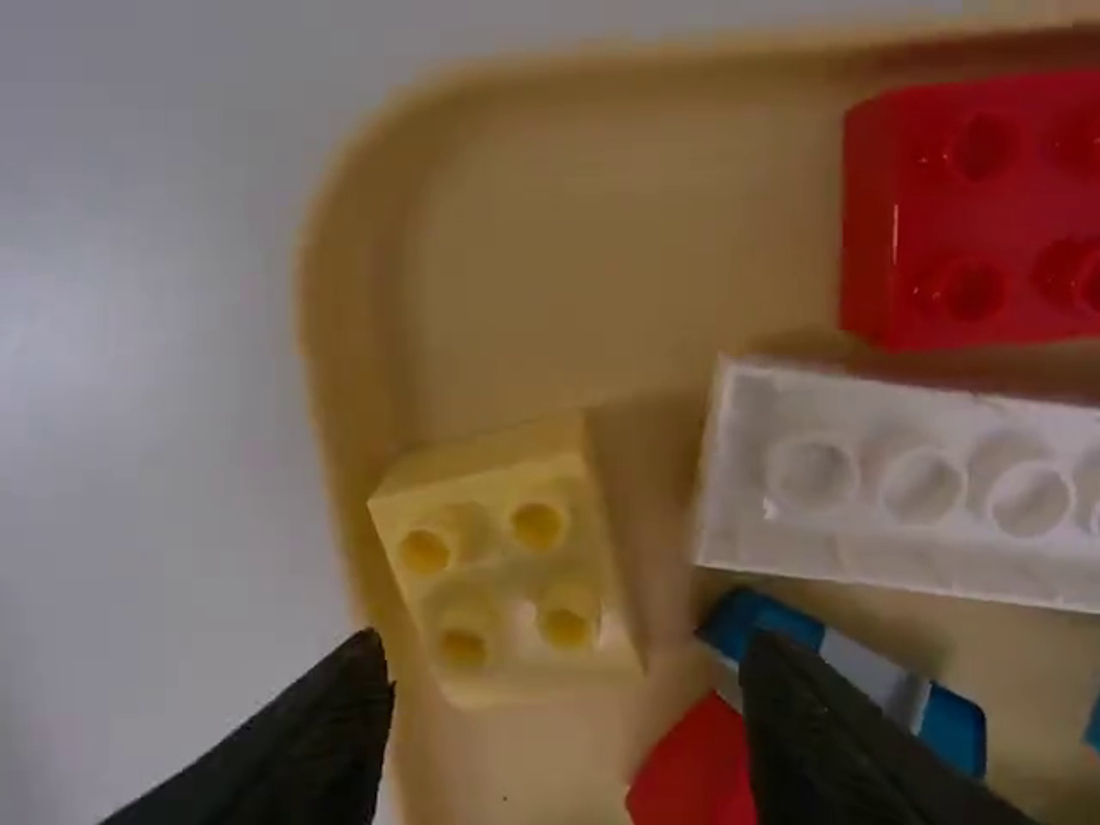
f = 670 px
I'm curious how wide the pale yellow two-by-two block is. Measure in meters. Round it. Reply in plain English.
For the pale yellow two-by-two block, the width is 0.03 m.

How long would a straight line from the tray at 604,224 to the white brick at 911,485 be (meters)? Round it. Reply in plain English.
Measured in 3D, the distance from the tray to the white brick at 911,485 is 0.06 m.

Tell me how far into the scene the red brick at 963,217 sits, measured from the camera. Measure in meters. Round it. Reply in plain English.
The estimated depth of the red brick at 963,217 from the camera is 0.08 m.

